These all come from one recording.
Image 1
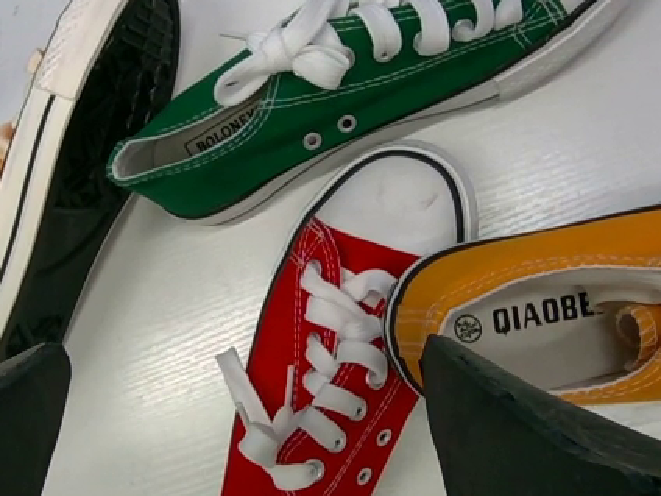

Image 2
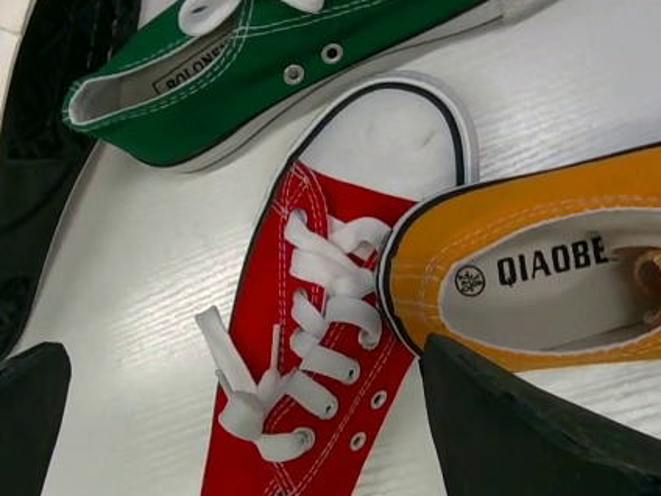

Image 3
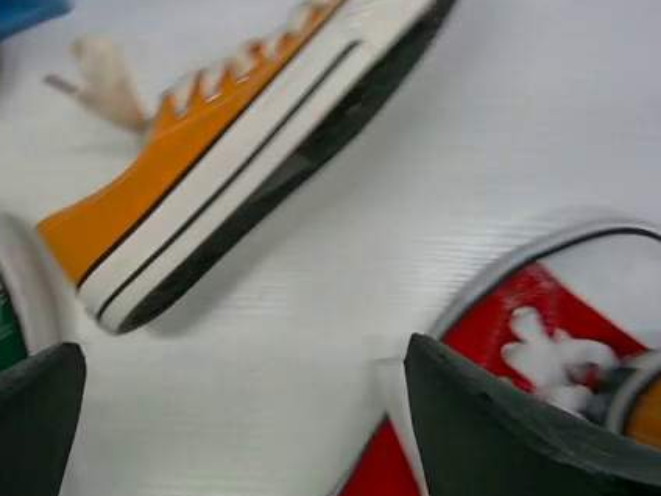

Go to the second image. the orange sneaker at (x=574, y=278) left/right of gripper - right
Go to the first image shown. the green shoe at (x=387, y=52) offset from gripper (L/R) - right by 55 millimeters
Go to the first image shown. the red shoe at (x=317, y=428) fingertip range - 105 millimeters
